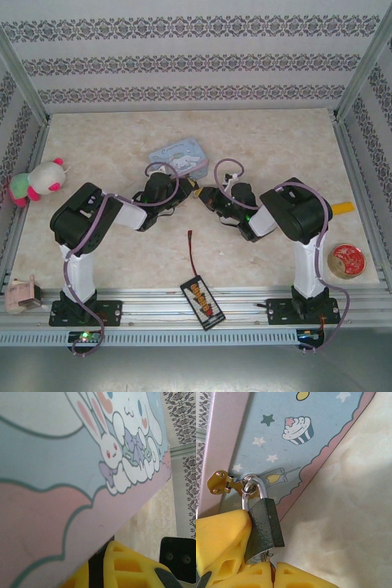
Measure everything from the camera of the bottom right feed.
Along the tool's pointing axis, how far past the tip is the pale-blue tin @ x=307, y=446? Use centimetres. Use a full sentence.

Ignoring sideways offset, the pale-blue tin @ x=307, y=446 is ahead of the fingertips along the gripper's pointing direction by 4.3 centimetres.

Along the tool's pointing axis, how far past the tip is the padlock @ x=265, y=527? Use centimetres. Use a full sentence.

Ignoring sideways offset, the padlock @ x=265, y=527 is ahead of the fingertips along the gripper's pointing direction by 1.3 centimetres.

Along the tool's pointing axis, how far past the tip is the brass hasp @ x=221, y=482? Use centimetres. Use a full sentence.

Ignoring sideways offset, the brass hasp @ x=221, y=482 is ahead of the fingertips along the gripper's pointing direction by 4.2 centimetres.

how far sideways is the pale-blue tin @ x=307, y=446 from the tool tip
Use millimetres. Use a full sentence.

To line the gripper up with the pale-blue tin @ x=307, y=446, it needs to move 22 millimetres to the right.

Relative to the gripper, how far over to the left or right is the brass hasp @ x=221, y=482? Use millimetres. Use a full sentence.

Centering the tool tip on the brass hasp @ x=221, y=482 calls for a sideways translation of 31 millimetres to the left.

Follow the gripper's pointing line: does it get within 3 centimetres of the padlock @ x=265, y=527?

Yes

